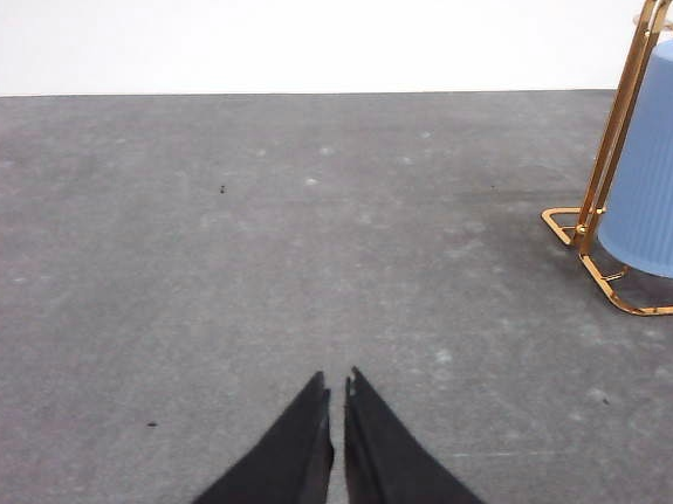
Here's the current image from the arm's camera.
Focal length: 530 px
> How far away from the viewer does the surface at (69, 255) sit? (in inches)
approximately 14.6 inches
> How far away from the viewer does the surface at (502, 20) sit? (in inches)
approximately 26.4 inches
> How far away from the viewer does the surface at (239, 373) sit? (in inches)
approximately 10.9 inches
